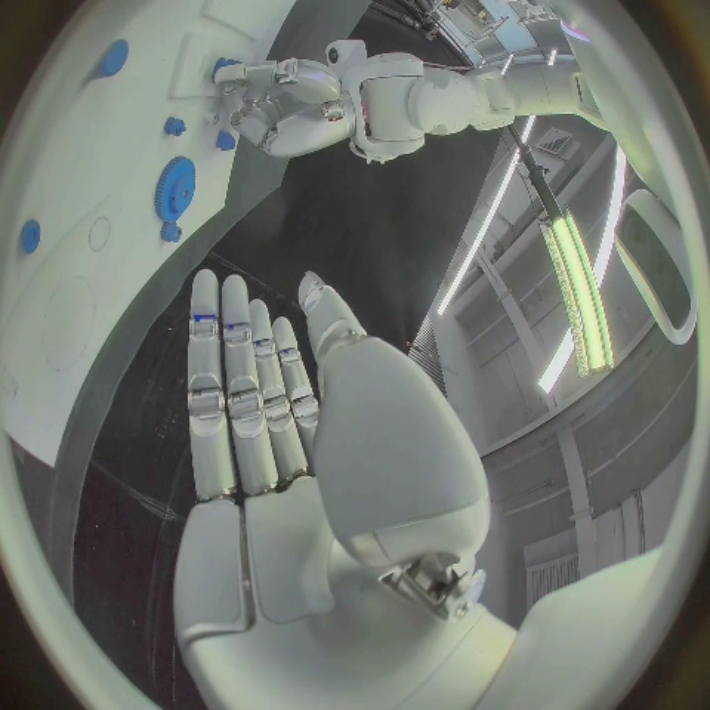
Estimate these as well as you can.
Q: How far away from the viewer does the spot at (169, 363) sit (inches)? Answer in a sentence.
A: The spot at (169, 363) lies at roughly 22.3 inches from the camera.
Q: distance camera the spot at (429, 241)
Use inches. Answer in a sentence.
A: The camera sees the spot at (429, 241) at a depth of 41.7 inches.
Q: what's the gap in depth from the spot at (280, 179) to the spot at (389, 330)
Use inches. Answer in a sentence.
A: Along the optical axis, the spot at (389, 330) is offset behind the spot at (280, 179) by 23.6 inches.
Q: The spot at (398, 265) — depth (inches)? Answer in a sentence.
A: The photo places the spot at (398, 265) at a depth of 41.5 inches.
Q: Say which is nearer to the lens: the spot at (491, 345) or the spot at (374, 244). Answer in a sentence.
A: Between the spot at (491, 345) and the spot at (374, 244), the one more in the foreground is the spot at (374, 244).
Q: How much distance lies between the spot at (169, 363) and the spot at (429, 241), point to point (inches)? Answer in a sentence.
A: Taking depth into account, the spot at (169, 363) and the spot at (429, 241) are 54.2 inches apart.
Q: how far is the spot at (374, 244) from the spot at (280, 179) in real life
Use inches. Answer in a sentence.
A: Going straight from the spot at (280, 179) to the spot at (374, 244) covers 21.5 inches.
